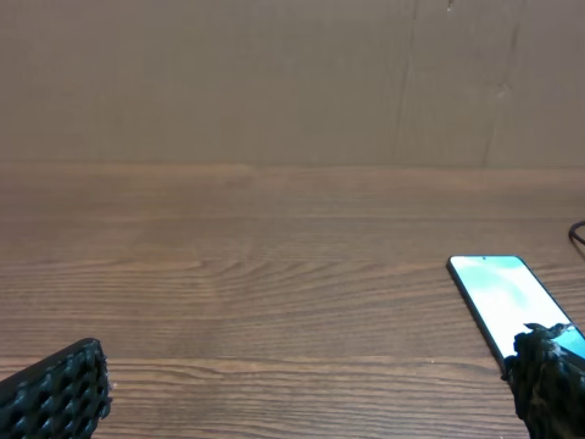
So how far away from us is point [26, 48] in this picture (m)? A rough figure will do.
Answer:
about 0.54 metres
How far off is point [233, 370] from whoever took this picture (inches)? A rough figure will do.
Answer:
about 11 inches
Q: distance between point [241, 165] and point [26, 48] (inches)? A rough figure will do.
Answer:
about 13 inches
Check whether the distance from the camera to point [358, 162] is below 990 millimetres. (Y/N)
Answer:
Y
